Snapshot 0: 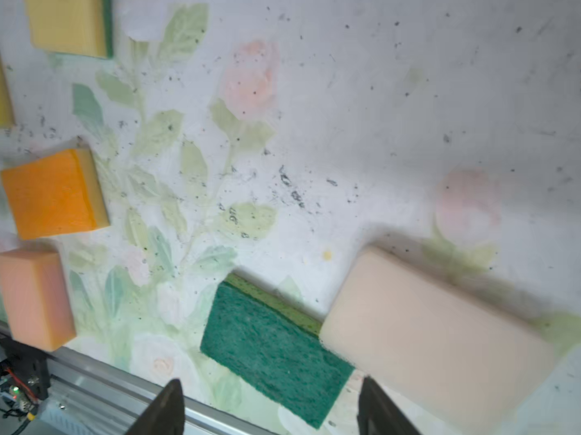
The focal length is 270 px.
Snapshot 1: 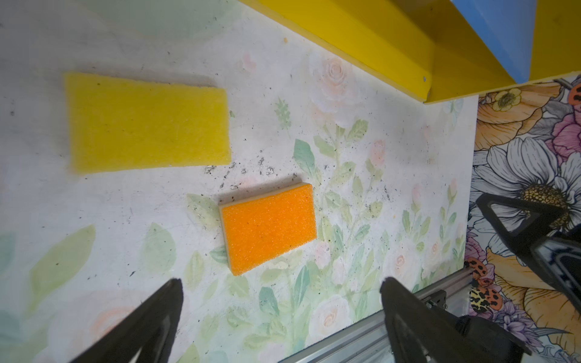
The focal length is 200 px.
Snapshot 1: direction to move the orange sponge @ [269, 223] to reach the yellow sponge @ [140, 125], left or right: left
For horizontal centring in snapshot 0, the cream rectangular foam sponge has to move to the left.
